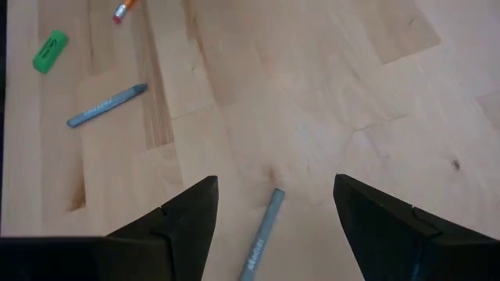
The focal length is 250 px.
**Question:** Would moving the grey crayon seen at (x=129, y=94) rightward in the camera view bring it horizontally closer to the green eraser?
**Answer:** No.

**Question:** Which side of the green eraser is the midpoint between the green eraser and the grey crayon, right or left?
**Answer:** Right.

